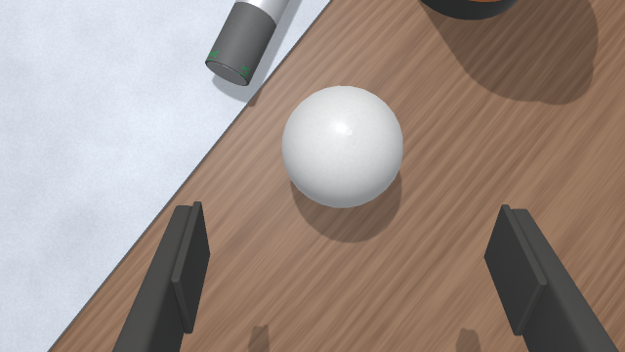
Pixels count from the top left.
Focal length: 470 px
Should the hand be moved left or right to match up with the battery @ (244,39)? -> Going by the photo, left.
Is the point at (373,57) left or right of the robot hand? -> The point at (373,57)? right.
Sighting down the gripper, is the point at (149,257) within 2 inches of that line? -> nope
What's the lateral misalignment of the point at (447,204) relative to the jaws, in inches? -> Estimate: 1.8 inches right.
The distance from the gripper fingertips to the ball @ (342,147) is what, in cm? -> 4.2 centimeters.
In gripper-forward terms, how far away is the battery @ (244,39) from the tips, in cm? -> About 8.9 centimeters, forward only.
